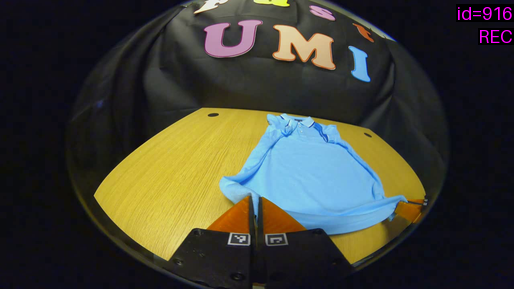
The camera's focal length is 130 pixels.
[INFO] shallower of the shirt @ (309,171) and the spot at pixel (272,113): the shirt @ (309,171)
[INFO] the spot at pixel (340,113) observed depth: 58 cm
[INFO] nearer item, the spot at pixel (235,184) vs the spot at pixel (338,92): the spot at pixel (235,184)
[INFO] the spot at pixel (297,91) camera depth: 56 cm
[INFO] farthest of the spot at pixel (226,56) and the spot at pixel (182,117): the spot at pixel (182,117)
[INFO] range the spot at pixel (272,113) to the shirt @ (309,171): 43 cm
